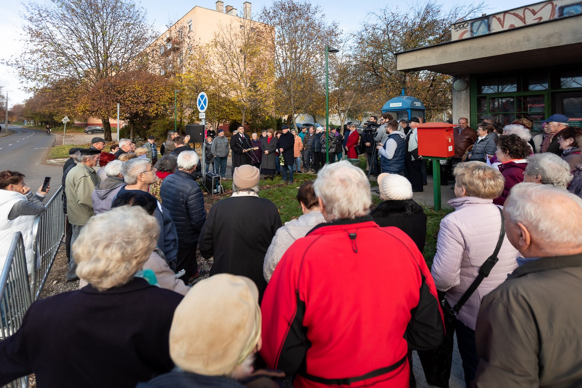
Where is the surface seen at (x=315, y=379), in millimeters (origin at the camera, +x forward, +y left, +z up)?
(1815, -119, -902)

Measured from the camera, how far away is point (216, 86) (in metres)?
29.6

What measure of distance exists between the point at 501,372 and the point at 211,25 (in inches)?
1945

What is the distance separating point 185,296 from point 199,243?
7.67 ft

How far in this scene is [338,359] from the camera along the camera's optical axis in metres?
1.76

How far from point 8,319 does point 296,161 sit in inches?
472

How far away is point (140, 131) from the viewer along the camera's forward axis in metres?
34.3

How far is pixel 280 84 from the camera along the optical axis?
89.8 feet

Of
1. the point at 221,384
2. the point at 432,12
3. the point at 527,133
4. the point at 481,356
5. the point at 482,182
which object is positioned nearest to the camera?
the point at 221,384

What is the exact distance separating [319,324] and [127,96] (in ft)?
102

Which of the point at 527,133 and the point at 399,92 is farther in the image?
the point at 399,92

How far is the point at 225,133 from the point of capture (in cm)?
3288

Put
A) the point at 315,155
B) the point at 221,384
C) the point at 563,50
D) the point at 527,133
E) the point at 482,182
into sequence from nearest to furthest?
1. the point at 221,384
2. the point at 482,182
3. the point at 527,133
4. the point at 563,50
5. the point at 315,155

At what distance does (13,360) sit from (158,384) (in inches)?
37.2

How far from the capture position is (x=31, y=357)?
5.19ft

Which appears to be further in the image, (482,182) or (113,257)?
(482,182)

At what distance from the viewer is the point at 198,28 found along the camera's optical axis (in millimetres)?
43875

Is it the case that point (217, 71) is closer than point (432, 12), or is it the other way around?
point (432, 12)

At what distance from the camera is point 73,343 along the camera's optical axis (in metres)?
1.51

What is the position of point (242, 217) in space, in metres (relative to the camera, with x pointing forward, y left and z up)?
(3.30, 0.43, -0.21)

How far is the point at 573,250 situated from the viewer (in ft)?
4.82

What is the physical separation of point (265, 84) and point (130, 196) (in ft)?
85.3

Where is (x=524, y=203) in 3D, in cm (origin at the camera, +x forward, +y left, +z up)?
(159, -100, -4)
